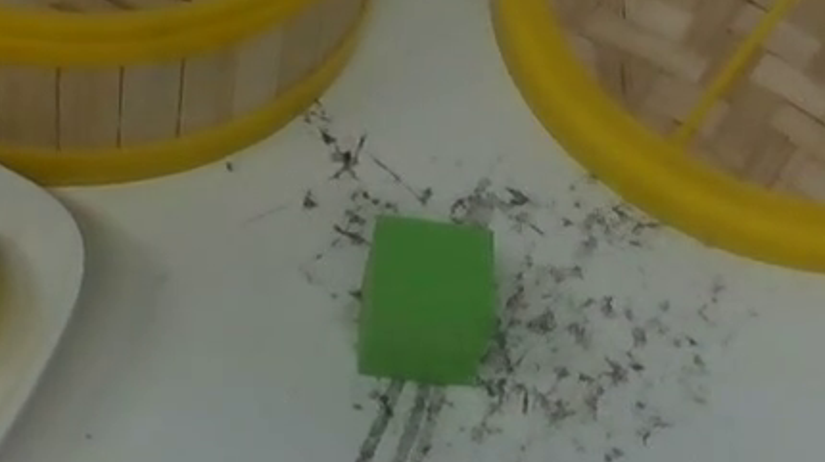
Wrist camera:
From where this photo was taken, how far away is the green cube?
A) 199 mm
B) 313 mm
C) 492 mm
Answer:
C
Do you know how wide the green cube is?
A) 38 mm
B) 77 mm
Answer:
A
